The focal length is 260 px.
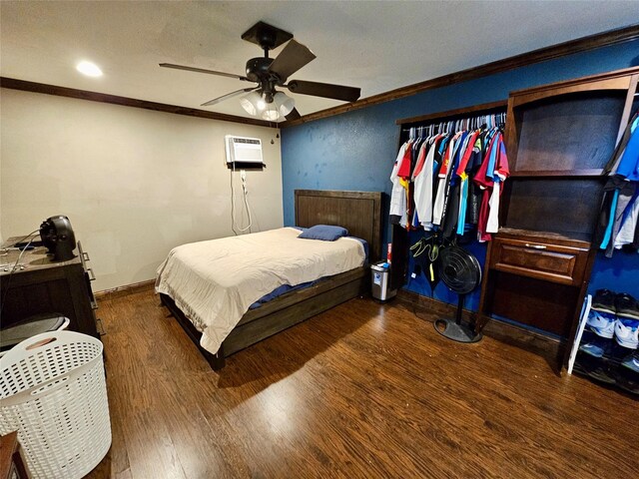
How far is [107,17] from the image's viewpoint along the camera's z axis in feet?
5.34

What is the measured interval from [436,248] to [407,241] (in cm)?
49

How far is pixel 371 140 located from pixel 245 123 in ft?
6.99

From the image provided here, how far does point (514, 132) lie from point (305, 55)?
1.76 meters

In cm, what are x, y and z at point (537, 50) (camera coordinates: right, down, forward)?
(171, -148, 205)

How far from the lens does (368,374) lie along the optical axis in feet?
6.59

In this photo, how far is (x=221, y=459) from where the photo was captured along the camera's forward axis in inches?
55.2

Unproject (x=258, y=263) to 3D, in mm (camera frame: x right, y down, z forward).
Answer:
(-561, 223, 2391)

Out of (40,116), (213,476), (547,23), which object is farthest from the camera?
(40,116)

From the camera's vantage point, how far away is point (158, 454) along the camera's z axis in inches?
56.3

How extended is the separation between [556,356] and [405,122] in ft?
8.14

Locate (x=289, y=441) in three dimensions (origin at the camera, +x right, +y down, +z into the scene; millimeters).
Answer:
(-174, 1157, 1498)

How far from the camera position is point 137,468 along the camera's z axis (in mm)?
1361

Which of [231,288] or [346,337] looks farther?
[346,337]

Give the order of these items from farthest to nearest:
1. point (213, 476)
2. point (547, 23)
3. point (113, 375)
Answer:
point (113, 375) → point (547, 23) → point (213, 476)

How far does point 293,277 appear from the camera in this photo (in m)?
2.45

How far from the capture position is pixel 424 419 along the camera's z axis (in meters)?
1.63

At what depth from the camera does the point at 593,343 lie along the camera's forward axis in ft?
6.51

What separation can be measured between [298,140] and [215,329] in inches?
134

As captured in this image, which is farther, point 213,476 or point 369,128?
point 369,128

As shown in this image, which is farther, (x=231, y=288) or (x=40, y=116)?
(x=40, y=116)

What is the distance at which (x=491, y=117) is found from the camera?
224 cm

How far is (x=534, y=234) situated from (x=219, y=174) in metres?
3.91
